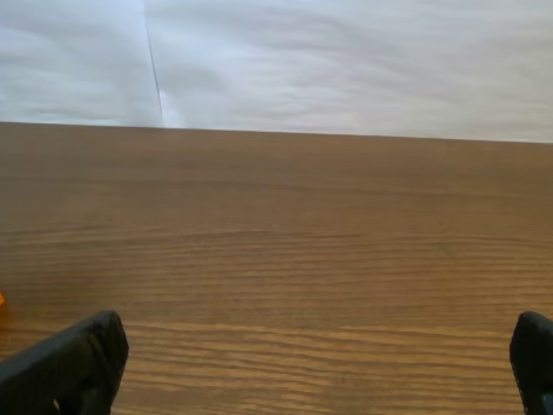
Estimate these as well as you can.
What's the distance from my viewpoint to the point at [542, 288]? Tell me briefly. From the lens, the point at [542, 288] is about 13.0 inches away.
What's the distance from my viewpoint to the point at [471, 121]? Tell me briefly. From the lens, the point at [471, 121] is about 22.9 inches away.
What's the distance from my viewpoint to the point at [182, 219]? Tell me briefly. From the lens, the point at [182, 219] is about 17.0 inches away.
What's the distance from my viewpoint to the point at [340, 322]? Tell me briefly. From the lens, the point at [340, 322] is about 12.2 inches away.
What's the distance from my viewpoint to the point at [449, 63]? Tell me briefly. From the lens, the point at [449, 63] is about 21.1 inches away.
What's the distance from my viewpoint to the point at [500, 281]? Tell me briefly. From the lens, the point at [500, 281] is about 13.4 inches away.
